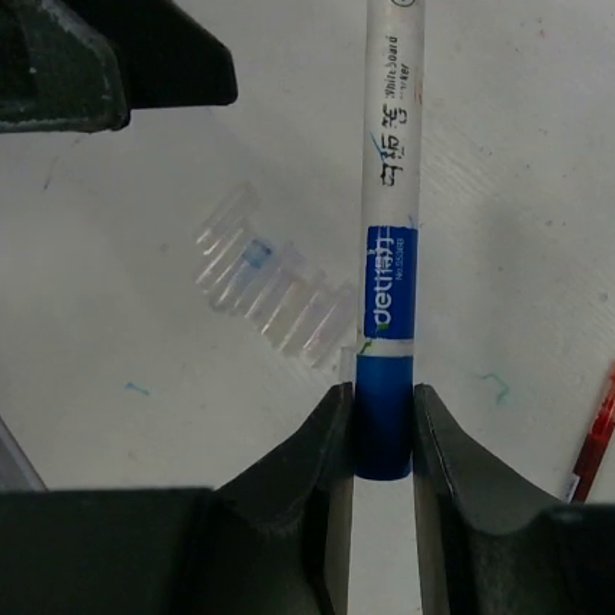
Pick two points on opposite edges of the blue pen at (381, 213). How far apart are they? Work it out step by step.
Actual size ≈ 1.4 cm
Opposite edges: (362, 213), (417, 214)
Size in pixels = √((417 - 362)² + (214 - 213)²) = 55 px
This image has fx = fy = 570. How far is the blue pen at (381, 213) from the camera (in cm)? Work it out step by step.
Depth = focal length · actual size / size in pixels = 570 · 1.4 / 55 = 14.5 cm
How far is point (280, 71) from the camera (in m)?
0.310
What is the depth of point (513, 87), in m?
0.275
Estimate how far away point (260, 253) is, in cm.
30.2
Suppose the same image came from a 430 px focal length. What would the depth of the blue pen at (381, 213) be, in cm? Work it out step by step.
Depth = focal length · actual size / size in pixels = 430 · 1.4 / 55 = 10.9 cm
